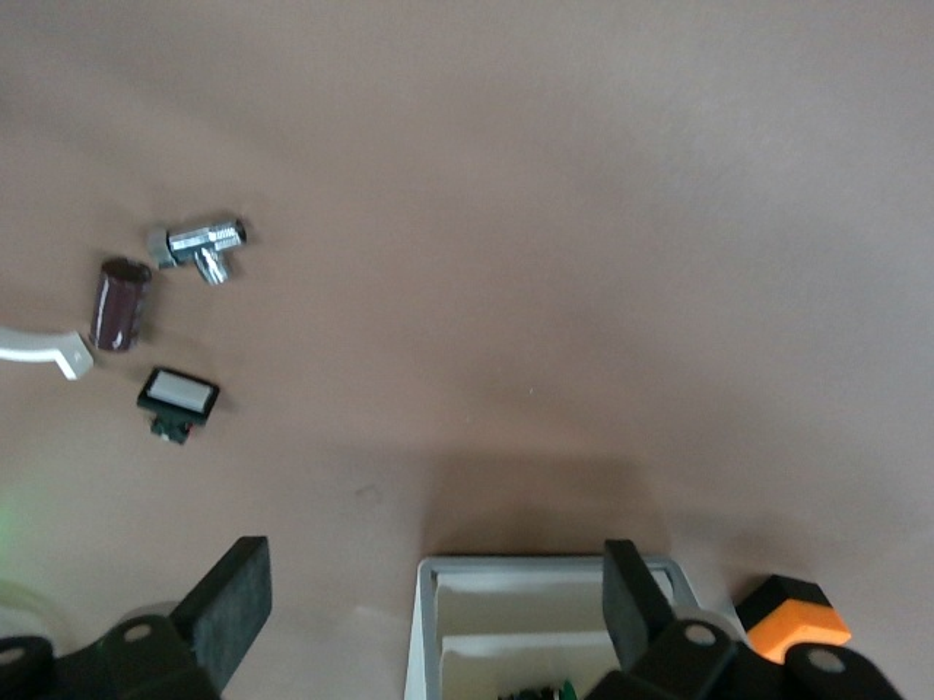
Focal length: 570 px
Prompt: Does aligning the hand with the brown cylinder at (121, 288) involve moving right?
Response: No.

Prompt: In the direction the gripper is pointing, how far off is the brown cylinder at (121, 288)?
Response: Around 20.8 cm.

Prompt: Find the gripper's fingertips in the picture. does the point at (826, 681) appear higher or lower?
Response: Lower.

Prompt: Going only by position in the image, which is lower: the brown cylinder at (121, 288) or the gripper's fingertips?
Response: The gripper's fingertips.

